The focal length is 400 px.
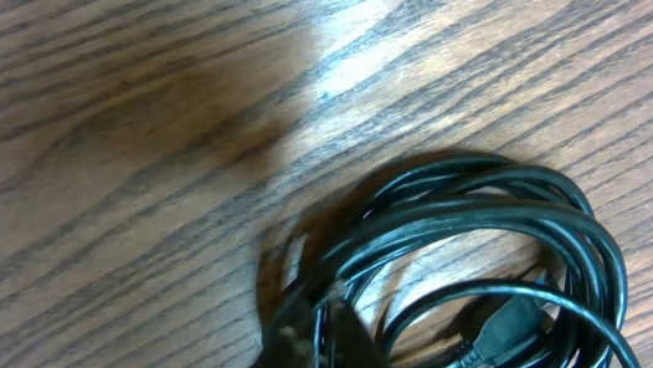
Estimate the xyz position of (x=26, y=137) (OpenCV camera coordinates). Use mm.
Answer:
(-80, -12, 106)

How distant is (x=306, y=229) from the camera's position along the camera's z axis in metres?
0.128

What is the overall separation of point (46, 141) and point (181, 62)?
0.042 meters

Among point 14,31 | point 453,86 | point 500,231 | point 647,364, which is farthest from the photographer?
point 647,364

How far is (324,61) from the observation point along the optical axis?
0.112m

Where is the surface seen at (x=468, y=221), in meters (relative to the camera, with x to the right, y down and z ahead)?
(0.040, 0.011, 0.115)

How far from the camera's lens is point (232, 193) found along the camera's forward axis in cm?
12.1

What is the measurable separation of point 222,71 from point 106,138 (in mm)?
37

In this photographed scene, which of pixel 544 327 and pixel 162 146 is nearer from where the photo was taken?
pixel 162 146

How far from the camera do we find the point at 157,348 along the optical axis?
0.134m

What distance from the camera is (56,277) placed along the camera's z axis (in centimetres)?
12.0

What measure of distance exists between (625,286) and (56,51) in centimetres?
17.5

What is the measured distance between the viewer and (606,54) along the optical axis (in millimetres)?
126

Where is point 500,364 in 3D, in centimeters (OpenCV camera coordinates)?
(6.3, 6.5, 14.5)

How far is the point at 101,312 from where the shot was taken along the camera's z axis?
127mm

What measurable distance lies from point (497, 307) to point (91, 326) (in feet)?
0.439

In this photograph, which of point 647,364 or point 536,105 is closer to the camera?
point 536,105

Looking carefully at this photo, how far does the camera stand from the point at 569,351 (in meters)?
0.136

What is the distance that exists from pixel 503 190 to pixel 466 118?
0.085ft

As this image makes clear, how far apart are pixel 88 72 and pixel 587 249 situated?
0.491 ft

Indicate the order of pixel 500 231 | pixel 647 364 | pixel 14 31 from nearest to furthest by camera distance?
1. pixel 14 31
2. pixel 500 231
3. pixel 647 364

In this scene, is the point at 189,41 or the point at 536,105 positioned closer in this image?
the point at 189,41

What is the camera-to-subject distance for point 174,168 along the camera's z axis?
4.55 inches
